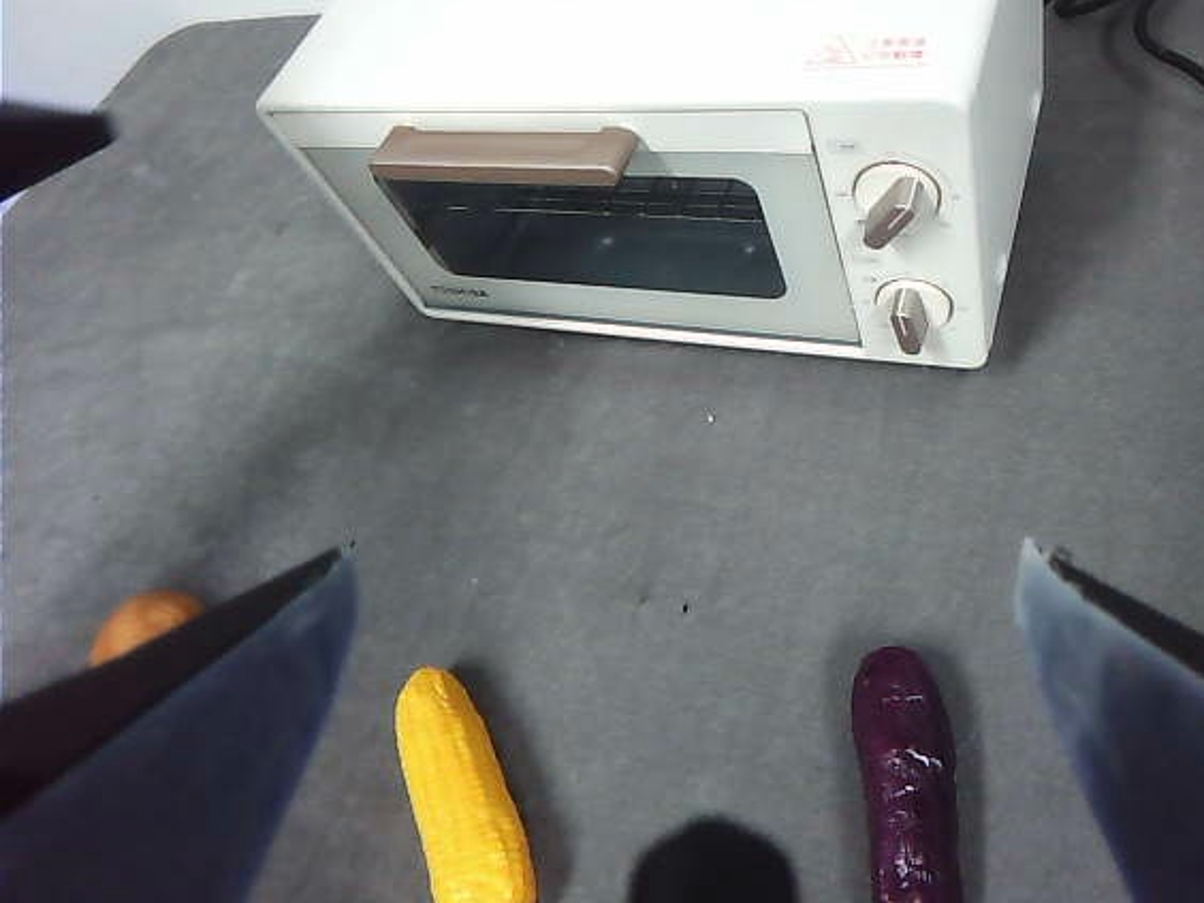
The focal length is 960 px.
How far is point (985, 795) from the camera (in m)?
0.41
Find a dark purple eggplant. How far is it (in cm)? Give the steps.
Pixel: (904, 741)
Edges: (863, 782), (952, 771)
Apparent span = √((952 - 863)² + (782 - 771)²) = 90 px
Real span ≈ 3.6 cm
Depth = focal length × real span / apparent span = 960 × 3.6 / 90 = 38.4 cm
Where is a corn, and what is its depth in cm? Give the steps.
Pixel: (466, 818)
Edges: (410, 801), (503, 778)
Apparent span = √((503 - 410)² + (801 - 778)²) = 96 px
Real span ≈ 4.1 cm
Depth = focal length × real span / apparent span = 960 × 4.1 / 96 = 41.0 cm
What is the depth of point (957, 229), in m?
0.41
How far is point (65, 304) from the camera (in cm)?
78.7
